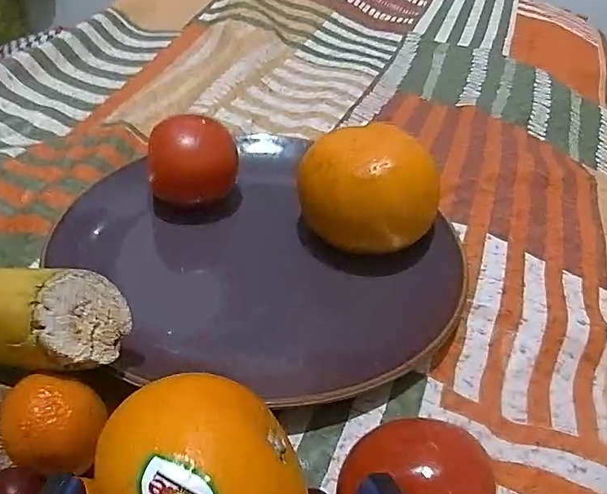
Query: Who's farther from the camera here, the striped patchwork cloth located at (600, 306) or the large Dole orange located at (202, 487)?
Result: The striped patchwork cloth is further away.
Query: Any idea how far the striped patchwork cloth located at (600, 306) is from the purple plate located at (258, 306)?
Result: Roughly 7.1 in.
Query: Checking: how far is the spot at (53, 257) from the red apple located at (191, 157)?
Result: About 3.2 in, straight-line.
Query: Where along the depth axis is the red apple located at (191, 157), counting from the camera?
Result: Somewhere near 9.5 in.
